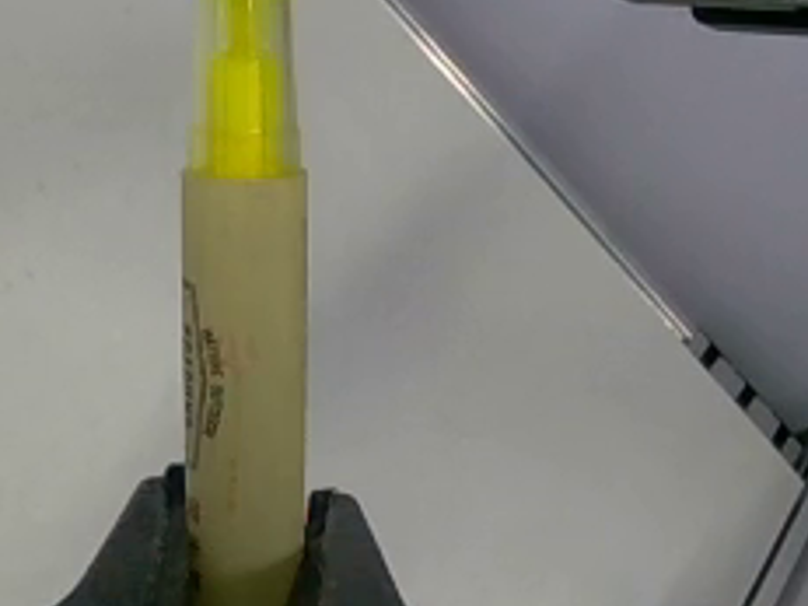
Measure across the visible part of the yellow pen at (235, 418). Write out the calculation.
True size ~ 1.0 cm
Opposite edges: (187, 418), (302, 418)
Size in pixels = 302 - 187 = 115 px
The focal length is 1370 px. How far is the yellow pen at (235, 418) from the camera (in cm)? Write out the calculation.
Distance from the camera = focal length * true size / size in pixels = 1370 * 1.0 / 115 = 11.9 cm
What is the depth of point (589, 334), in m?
0.678
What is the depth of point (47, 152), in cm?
54.4
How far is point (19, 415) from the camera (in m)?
0.482
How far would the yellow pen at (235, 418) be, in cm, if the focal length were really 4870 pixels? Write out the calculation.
Distance from the camera = focal length * true size / size in pixels = 4870 * 1.0 / 115 = 42.3 cm
